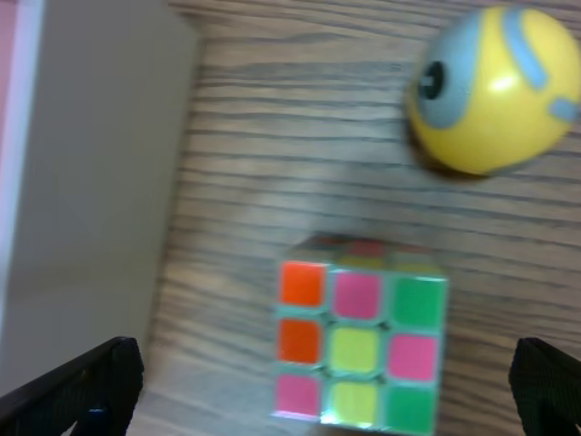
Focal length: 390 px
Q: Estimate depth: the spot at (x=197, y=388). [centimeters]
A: 20.5 centimeters or so.
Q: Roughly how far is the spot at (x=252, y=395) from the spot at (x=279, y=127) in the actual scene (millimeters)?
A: Straight line: 133 millimeters.
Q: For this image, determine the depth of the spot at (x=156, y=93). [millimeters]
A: Approximately 165 millimeters.
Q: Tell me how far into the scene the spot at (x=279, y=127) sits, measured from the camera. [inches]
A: 7.3 inches.
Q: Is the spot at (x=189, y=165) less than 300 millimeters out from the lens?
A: yep
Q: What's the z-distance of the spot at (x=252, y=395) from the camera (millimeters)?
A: The spot at (x=252, y=395) sits about 200 millimeters away.
